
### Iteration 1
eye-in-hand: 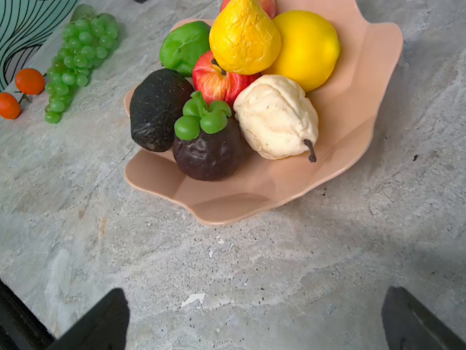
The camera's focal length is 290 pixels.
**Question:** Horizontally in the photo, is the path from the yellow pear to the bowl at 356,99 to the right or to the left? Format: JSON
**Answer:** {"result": "right"}

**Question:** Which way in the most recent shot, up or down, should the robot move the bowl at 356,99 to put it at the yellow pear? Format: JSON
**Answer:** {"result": "up"}


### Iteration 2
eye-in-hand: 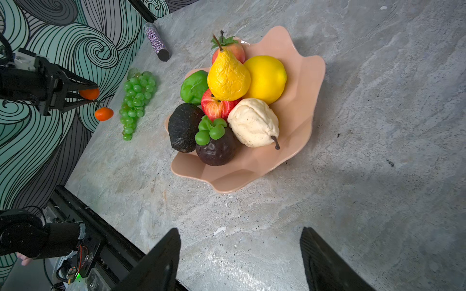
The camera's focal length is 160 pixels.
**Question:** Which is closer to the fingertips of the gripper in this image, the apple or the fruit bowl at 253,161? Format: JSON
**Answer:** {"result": "fruit bowl"}

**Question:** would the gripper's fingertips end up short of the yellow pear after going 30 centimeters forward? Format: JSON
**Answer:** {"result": false}

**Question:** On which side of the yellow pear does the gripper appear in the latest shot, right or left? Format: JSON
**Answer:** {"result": "right"}

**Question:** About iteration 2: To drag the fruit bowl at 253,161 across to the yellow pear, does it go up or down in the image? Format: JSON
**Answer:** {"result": "up"}

